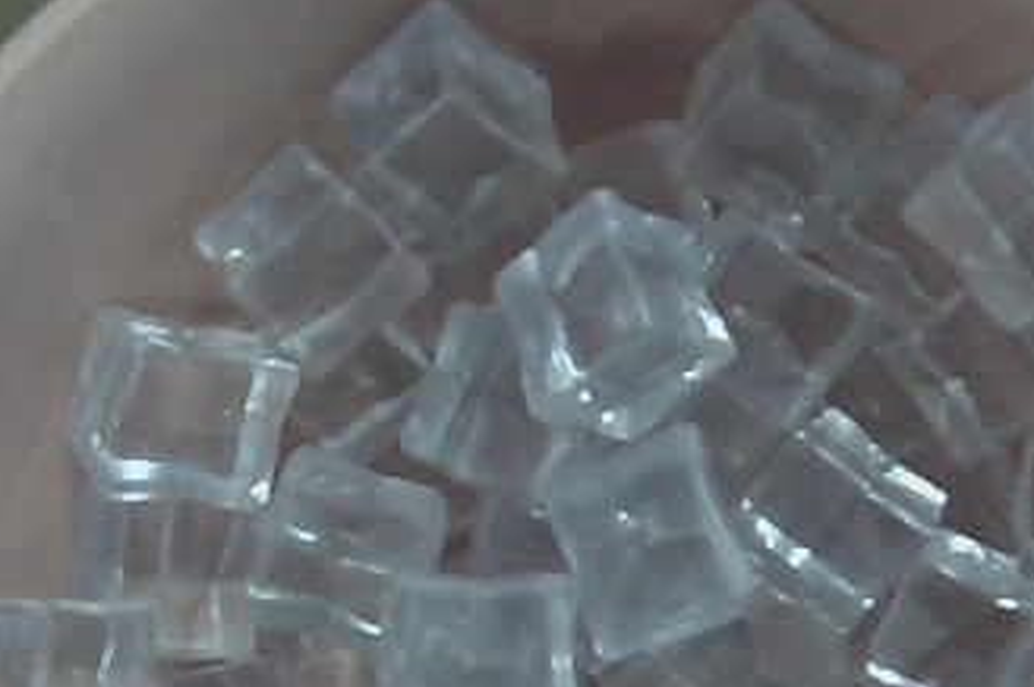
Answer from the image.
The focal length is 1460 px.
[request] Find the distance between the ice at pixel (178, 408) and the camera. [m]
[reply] Roughly 0.199 m
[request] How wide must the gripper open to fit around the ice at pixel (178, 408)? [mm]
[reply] Roughly 27 mm
